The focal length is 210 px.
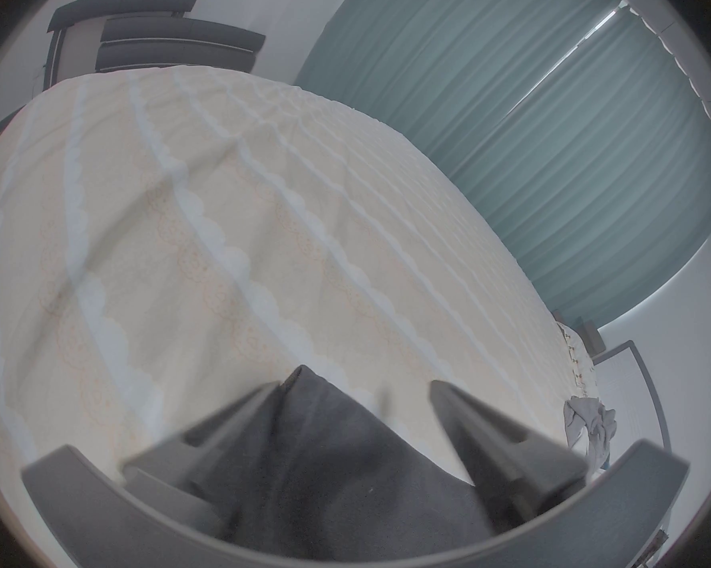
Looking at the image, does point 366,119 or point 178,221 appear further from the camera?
point 366,119

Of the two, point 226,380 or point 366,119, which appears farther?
point 366,119

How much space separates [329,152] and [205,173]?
0.19 m

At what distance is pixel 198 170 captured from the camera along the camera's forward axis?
0.390 ft

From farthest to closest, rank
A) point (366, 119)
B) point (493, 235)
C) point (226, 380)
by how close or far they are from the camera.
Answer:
point (493, 235), point (366, 119), point (226, 380)

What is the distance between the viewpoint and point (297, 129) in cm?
25.2

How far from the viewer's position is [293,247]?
0.14 metres

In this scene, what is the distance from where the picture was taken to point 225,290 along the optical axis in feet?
0.32

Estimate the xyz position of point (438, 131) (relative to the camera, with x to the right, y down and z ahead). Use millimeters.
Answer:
(564, -1032, 1151)

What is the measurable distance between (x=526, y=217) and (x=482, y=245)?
1.00 meters

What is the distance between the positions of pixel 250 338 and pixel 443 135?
5.269 feet

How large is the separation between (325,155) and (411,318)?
0.24 meters

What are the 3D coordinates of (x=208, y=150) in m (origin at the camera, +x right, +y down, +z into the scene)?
(-0.124, -0.113, 0.133)

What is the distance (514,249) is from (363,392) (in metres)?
1.59

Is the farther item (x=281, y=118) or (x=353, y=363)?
(x=281, y=118)

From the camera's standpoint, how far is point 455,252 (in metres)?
0.34

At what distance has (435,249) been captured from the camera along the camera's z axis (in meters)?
0.28

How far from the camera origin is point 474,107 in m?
0.95

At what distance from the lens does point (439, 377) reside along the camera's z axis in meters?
0.16

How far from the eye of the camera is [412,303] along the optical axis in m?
0.19

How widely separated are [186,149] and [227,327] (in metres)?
0.15

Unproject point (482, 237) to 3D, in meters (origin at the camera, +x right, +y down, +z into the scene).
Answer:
(0.410, -0.150, 0.601)

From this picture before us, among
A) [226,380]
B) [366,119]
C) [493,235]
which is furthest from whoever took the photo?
[493,235]
